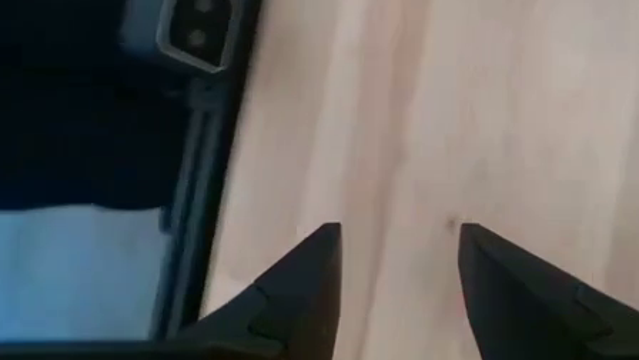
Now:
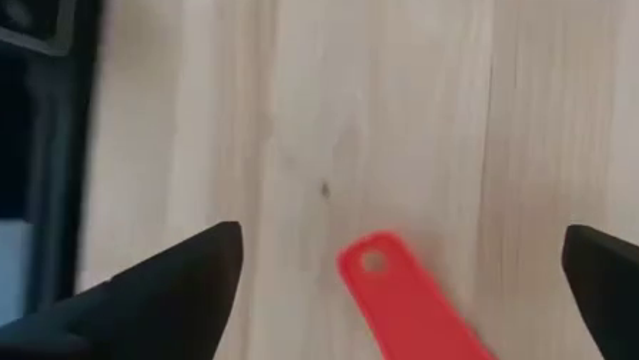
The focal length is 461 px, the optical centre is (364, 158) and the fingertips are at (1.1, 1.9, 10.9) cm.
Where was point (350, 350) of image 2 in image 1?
out of view
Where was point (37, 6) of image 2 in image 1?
[213, 34]
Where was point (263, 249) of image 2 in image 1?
[387, 270]
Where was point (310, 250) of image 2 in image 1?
[433, 280]
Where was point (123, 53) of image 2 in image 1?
[272, 70]
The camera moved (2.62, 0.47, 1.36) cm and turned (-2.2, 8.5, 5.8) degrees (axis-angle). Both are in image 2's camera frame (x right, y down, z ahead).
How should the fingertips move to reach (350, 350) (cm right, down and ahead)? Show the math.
In image 1: out of view, so can't triangulate
Depth ≈ 18.0 cm
Right of the camera = (x - centre x) × depth / focal length = (350 - 364) × 18.0 / 461 = -0.5 cm
Down from the camera = (y - centre y) × depth / focal length = (350 - 158) × 18.0 / 461 = 7.5 cm
Offset = (right, down, depth) - fingertips = (-0.5, 7.5, 18.0) - (1.1, 1.9, 10.9) = (-1.6, 5.6, 7.1) cm
Would closing now pinch that exact spot? no
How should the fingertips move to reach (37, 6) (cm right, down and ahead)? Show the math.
In image 1: (213, 34)
Lens distortion: small
Without the rotation = (213, 34) rotated by (2.2, -8.5, -5.8) degrees = (117, 27)
Disparity in x = 117 - 37 = 80 px
Pixels from centre = 117 - 364 = -247 px
Depth = (focal length × move right - pixels from centre × move ahead) / disparity = (461 × 2.62 - (-247) × 1.36) / 80 = (1207.82 - (-335.92)) / 80 = 1543.74 / 80 = 19.3 cm
Right of the camera ≈ -13.8 cm
Down from the camera ≈ -6.5 cm
Offset = (right, down, depth) - fingertips = (-13.8, -6.5, 19.3) - (1.1, 1.9, 10.9) = (-14.9, -8.4, 8.4) cm
Would closing now pinch that exact spot? no
